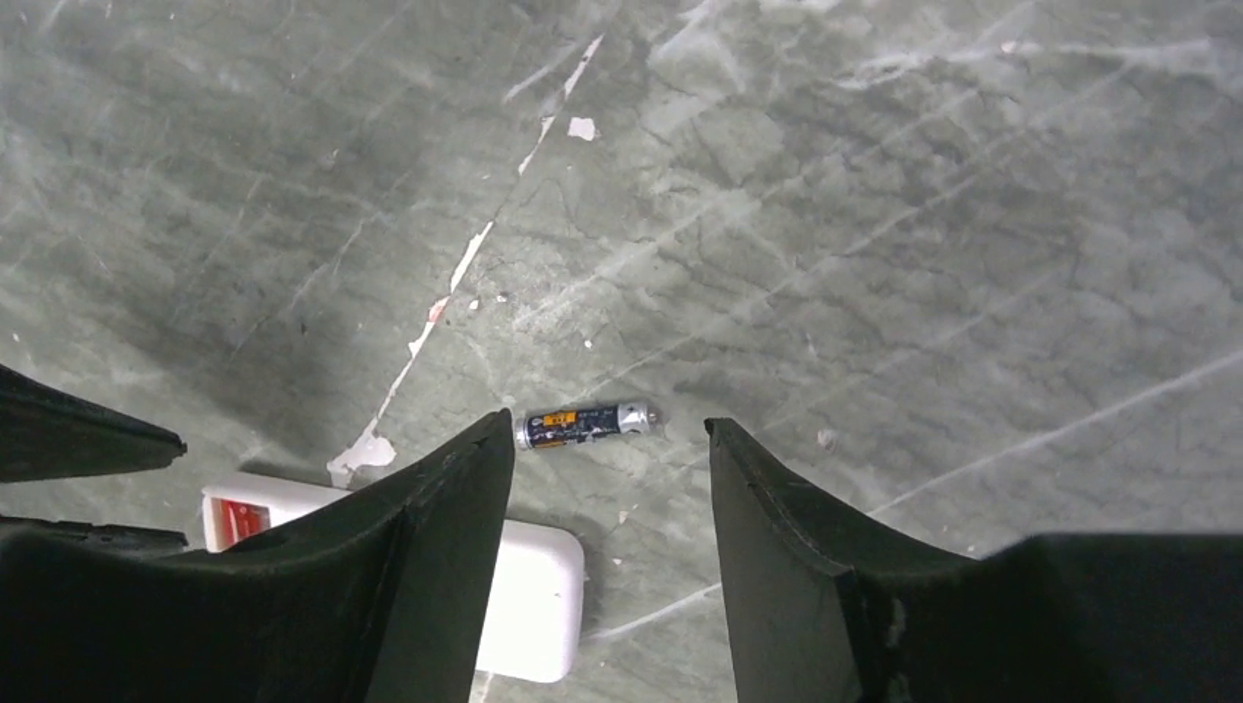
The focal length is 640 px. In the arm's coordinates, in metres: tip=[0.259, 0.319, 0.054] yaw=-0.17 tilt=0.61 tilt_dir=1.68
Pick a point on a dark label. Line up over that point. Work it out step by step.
Dark label: pixel (559, 428)
Spot straight below the gripper: (640, 372)
Gap right in the image ~ -0.023 m
Gap up in the image ~ -0.015 m
Image right, in the arm's axes = (cos(yaw), sin(yaw)) = (cos(-0.17), sin(-0.17)) = (0.986, -0.169)
Image up, in the arm's axes = (-sin(yaw), cos(yaw)) = (0.169, 0.986)
Move = gap right * image right + gap up * image up = -0.023 * (0.986, -0.169) + (-0.015) * (0.169, 0.986) = (-0.025, -0.011) m
New position = tip + move = (0.259, 0.319) + (-0.025, -0.011) = (0.234, 0.308) m
Length of the move = sqrt((-0.025)**2 + (-0.011)**2) = 0.027 m
Lined up to begin with (within 0.02 m)? 0.027 >= 0.02, so no
